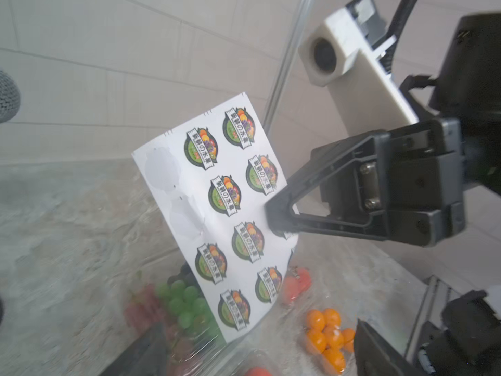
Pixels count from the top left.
For alignment with the sticker sheet at (209, 167), the direction of travel is left.
The camera sees the sticker sheet at (209, 167) at a depth of 5.6 inches.
In this camera frame, the fingers aim at the sticker sheet at (209, 167) once they move up.
